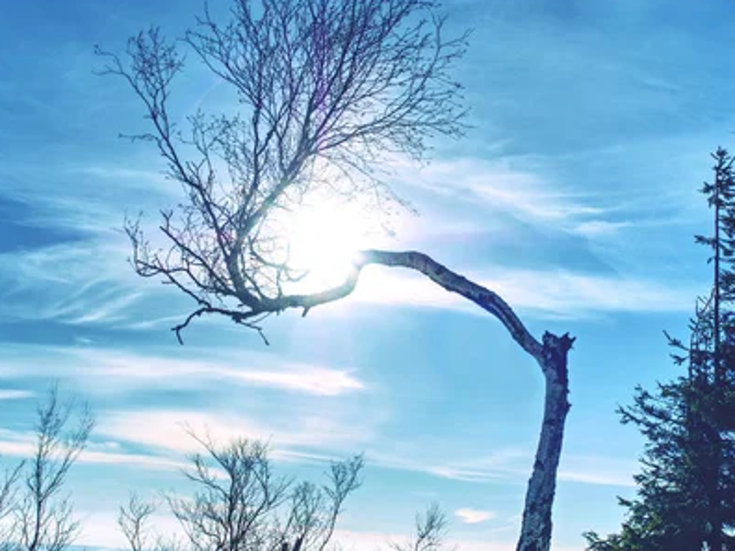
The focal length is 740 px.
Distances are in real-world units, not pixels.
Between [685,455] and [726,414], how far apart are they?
1443mm

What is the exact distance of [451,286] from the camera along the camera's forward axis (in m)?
10.5

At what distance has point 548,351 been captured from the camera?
967 centimetres

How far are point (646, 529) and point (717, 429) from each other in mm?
3049

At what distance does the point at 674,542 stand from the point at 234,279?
12710 millimetres

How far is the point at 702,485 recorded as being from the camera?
17.2m

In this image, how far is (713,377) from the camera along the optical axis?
61.3ft

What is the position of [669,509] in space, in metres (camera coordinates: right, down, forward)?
(7.37, 5.72, 17.31)

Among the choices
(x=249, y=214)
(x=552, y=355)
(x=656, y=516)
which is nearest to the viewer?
(x=552, y=355)

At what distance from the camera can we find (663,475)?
59.8ft

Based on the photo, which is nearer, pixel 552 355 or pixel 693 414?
pixel 552 355

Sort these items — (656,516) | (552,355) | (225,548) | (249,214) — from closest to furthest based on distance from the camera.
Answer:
(552,355), (249,214), (656,516), (225,548)

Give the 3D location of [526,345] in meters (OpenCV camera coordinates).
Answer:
(2.17, 0.97, 9.90)

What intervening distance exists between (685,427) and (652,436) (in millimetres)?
930

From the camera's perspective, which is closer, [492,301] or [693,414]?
[492,301]

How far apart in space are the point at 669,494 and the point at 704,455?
4.46 ft

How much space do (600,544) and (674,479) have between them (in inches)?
101

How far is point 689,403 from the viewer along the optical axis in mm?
17998

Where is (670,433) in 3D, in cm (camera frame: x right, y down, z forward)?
(792, 412, 1860)

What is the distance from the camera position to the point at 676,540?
671 inches

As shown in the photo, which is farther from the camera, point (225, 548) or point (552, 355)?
point (225, 548)

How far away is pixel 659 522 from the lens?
1728 centimetres

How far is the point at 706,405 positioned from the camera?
57.7ft
